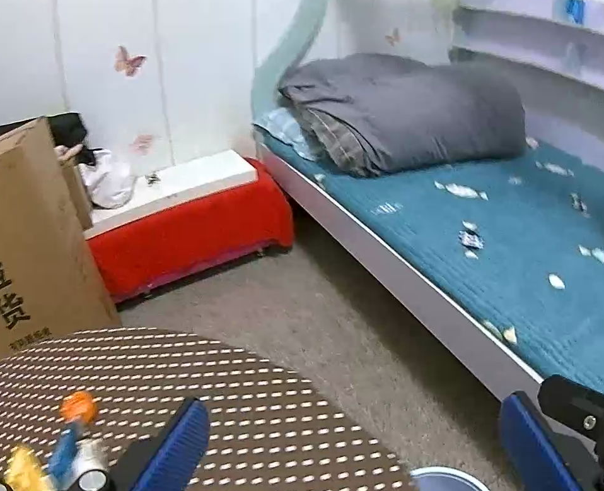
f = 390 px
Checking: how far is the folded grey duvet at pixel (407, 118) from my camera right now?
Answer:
I'd estimate 120.4 cm.
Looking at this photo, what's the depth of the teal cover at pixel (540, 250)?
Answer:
About 86.5 cm.
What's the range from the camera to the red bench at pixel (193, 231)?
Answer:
It's about 139.9 cm away.
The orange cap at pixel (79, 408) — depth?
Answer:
I'd estimate 26.7 cm.
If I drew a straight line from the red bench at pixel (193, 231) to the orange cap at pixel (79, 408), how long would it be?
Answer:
That's roughly 116.5 cm.
